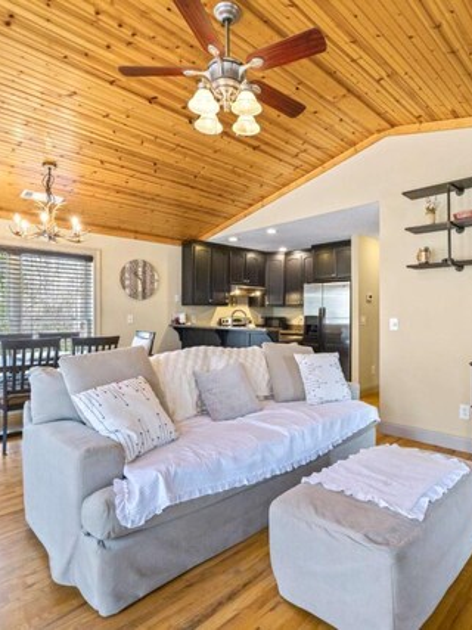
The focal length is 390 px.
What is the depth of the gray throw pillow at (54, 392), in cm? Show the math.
Edge pixels: (50, 367), (50, 422)
Actual size ≈ 30.8 cm
Size in pixels = 422 - 367 = 55 px
Distance from the camera = focal length * actual size / size in pixels = 390 * 30.8 / 55 = 218.4 cm
